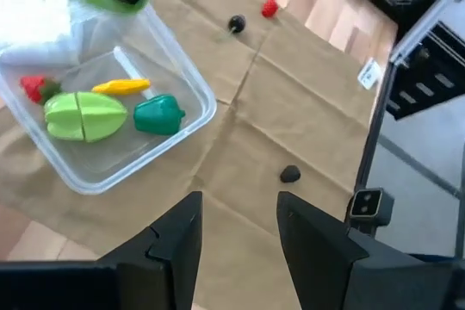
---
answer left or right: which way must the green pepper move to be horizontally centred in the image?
right
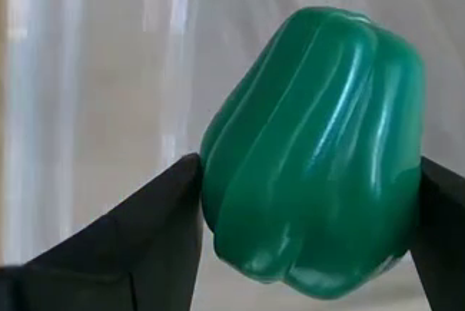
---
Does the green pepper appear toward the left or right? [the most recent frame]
right
